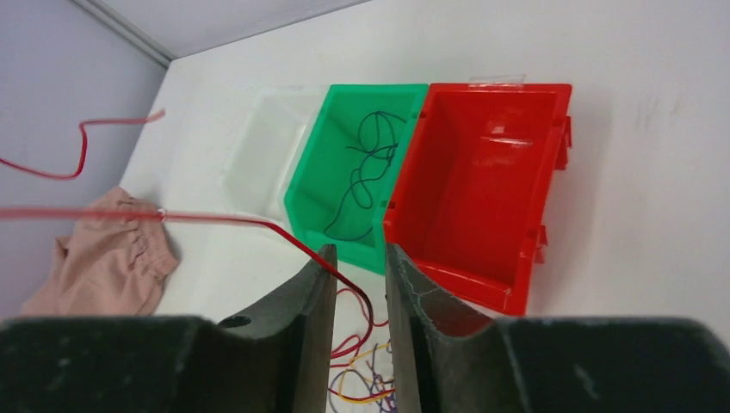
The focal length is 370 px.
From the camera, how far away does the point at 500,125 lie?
13.88 inches

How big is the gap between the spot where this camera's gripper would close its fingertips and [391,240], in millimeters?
176

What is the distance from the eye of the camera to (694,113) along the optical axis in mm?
304

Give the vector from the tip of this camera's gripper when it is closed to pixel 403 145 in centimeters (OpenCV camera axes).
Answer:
(3.8, -7.3, 18.7)

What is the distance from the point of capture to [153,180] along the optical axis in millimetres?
681

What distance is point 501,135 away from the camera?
14.40 inches

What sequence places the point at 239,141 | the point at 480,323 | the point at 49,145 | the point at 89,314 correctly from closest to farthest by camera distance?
the point at 480,323
the point at 239,141
the point at 89,314
the point at 49,145

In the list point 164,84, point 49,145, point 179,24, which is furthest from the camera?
point 164,84

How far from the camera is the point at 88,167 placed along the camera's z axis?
28.59 inches

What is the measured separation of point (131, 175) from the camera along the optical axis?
0.73 meters

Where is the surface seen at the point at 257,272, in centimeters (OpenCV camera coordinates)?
(-13.5, 8.3, 47.6)

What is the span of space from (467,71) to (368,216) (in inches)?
7.96

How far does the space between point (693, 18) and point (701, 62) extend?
4.9 cm

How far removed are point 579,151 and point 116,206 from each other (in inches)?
25.42

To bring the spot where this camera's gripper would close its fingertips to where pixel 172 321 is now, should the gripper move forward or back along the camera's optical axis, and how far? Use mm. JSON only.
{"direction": "back", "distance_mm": 115}

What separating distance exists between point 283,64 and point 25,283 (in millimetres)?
592

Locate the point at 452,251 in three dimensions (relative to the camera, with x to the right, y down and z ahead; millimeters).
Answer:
(86, 42, 360)

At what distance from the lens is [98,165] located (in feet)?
2.43

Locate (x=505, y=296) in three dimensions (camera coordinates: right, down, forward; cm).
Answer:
(11.0, 6.8, 28.6)

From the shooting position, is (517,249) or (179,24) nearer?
(517,249)

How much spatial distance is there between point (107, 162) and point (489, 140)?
754 millimetres

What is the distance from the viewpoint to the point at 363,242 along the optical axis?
409 mm

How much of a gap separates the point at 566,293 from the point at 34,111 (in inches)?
33.95

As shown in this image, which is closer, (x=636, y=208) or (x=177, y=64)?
(x=636, y=208)

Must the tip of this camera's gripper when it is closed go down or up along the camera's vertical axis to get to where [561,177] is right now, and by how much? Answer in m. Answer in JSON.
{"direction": "up", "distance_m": 0.044}

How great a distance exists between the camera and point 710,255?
268 millimetres

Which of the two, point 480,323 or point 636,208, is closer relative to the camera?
point 480,323
